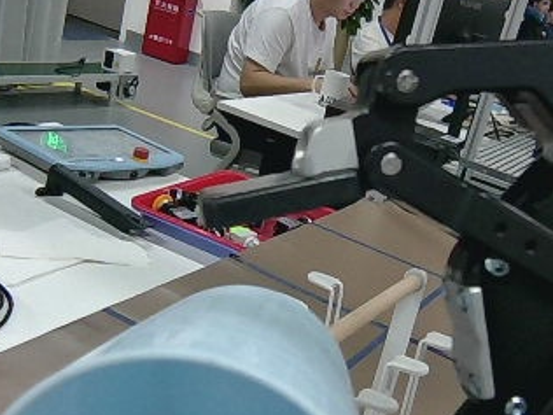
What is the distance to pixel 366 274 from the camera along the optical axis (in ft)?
3.67

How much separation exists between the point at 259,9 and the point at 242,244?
1.69m

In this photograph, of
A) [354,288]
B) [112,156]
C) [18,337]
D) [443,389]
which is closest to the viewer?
[443,389]

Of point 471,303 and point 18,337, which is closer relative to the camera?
point 471,303

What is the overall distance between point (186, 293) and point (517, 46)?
0.77 metres

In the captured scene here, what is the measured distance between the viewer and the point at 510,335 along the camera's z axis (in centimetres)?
19.7

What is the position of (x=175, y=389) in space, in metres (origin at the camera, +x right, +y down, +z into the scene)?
(-0.027, 0.048, 0.216)

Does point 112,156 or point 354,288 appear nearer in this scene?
point 354,288

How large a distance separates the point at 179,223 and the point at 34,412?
42.70 inches

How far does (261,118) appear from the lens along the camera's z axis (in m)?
2.19

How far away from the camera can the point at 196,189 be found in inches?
54.83

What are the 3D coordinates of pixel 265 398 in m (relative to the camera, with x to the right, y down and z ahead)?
(-0.003, 0.051, 0.218)

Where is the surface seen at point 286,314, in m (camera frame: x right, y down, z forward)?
(0.002, 0.027, 0.202)

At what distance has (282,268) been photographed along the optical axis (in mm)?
1070

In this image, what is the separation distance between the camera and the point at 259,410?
0.22 metres

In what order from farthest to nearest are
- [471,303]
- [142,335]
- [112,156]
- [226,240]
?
1. [112,156]
2. [226,240]
3. [471,303]
4. [142,335]

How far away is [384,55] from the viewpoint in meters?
0.18

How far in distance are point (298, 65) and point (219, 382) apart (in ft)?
8.66

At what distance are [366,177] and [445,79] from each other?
0.096 feet

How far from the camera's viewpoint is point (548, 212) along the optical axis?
195 millimetres

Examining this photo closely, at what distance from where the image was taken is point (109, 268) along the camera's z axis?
1127mm

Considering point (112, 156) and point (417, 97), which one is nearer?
point (417, 97)

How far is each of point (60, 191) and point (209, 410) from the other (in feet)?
3.77
